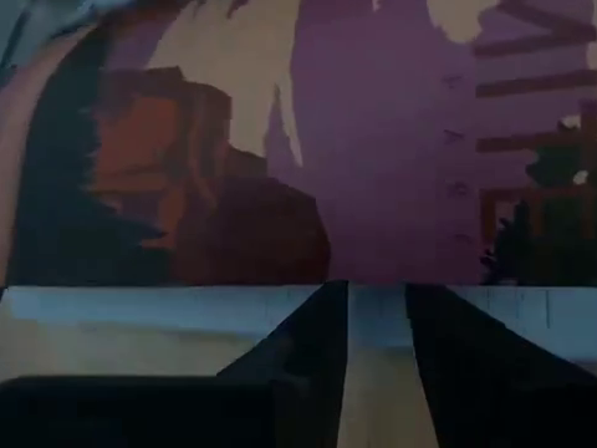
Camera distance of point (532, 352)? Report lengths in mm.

62mm

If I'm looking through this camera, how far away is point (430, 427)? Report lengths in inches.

4.1in

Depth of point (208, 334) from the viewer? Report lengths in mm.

149mm

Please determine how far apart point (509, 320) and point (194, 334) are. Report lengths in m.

0.107m

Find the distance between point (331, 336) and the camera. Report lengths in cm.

7.4cm

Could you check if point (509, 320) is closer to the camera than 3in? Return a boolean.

False

